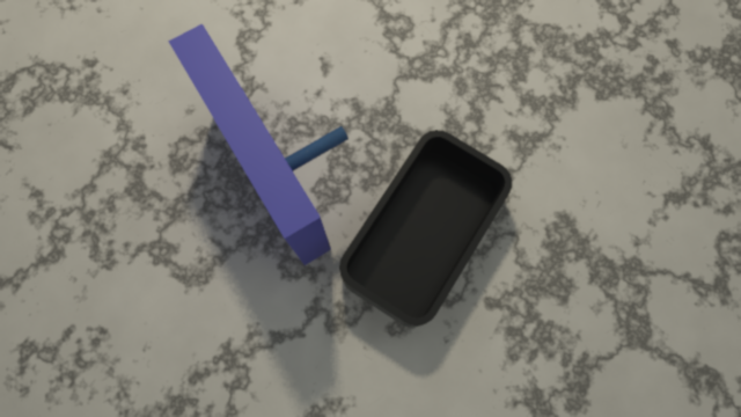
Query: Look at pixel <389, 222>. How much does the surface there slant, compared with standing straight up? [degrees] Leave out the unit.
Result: 90
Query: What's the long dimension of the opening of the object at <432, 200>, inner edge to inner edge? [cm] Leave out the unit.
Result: 12
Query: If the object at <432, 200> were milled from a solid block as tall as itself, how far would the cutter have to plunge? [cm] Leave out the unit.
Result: 3
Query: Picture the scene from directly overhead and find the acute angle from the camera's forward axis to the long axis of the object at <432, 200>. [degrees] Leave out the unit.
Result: 31
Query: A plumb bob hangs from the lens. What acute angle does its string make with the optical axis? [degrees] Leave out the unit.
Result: 14
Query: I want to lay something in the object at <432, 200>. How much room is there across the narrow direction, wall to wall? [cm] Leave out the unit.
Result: 6
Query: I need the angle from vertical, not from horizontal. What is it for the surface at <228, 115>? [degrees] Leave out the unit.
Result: 90
